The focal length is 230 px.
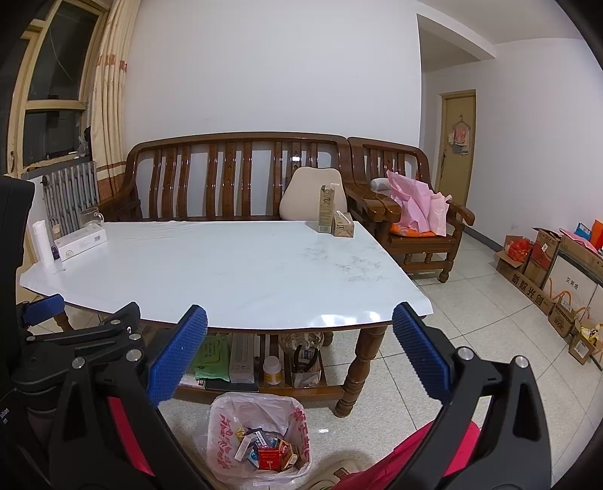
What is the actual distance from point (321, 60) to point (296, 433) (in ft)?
6.760

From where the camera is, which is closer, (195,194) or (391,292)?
(391,292)

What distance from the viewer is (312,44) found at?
50.48 inches

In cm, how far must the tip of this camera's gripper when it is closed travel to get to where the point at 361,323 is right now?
25.7

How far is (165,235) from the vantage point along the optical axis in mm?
625

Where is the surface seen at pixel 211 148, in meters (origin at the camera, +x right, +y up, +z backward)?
(-0.647, 0.671, -1.478)

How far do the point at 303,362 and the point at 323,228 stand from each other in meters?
0.387

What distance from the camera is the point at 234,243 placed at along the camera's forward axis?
59.3 cm

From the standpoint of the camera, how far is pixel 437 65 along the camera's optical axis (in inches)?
94.82

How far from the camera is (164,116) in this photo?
1335 mm

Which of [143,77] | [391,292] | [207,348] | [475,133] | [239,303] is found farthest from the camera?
[475,133]

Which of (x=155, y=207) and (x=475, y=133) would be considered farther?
(x=475, y=133)

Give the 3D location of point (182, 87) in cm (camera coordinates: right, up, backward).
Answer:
(-88.8, 115.6, -127.6)

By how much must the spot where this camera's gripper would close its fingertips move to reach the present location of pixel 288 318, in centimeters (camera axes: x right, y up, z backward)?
(-2.3, -8.2, -21.9)

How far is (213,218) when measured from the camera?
147.4 cm

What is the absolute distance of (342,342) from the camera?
0.944 meters

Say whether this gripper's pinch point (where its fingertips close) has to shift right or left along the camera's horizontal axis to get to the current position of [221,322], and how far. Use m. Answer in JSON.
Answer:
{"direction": "left", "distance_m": 0.126}

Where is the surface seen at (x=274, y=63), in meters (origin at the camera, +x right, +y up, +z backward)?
(-0.200, 1.301, -1.319)

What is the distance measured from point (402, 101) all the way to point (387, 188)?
2.668 ft

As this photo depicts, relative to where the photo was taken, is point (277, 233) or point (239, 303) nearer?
point (239, 303)

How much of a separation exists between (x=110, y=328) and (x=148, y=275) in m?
0.403

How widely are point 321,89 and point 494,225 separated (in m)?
2.365

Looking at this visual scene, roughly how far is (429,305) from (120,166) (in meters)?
1.920

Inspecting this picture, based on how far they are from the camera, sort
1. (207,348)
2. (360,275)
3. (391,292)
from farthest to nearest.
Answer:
(207,348) > (360,275) > (391,292)

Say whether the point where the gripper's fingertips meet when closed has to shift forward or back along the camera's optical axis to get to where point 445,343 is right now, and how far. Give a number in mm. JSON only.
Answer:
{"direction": "back", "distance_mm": 55}

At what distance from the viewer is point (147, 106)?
126.8 cm

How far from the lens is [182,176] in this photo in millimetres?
1483
